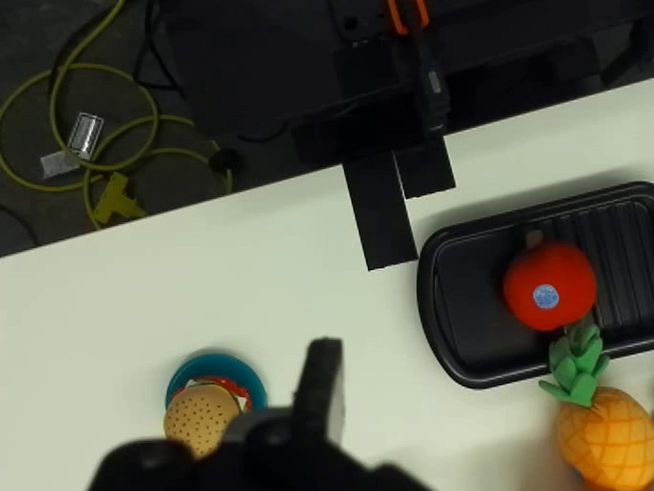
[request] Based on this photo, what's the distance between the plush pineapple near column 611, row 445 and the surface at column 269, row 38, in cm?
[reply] Straight line: 45cm.
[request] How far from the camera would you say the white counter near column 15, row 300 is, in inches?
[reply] It's 28in away.
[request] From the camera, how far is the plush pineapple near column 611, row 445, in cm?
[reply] Somewhere near 57cm.
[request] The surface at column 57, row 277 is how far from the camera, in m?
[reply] Approximately 0.71m.
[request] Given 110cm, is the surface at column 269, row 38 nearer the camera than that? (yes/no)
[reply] yes
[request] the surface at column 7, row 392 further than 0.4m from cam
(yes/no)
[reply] yes
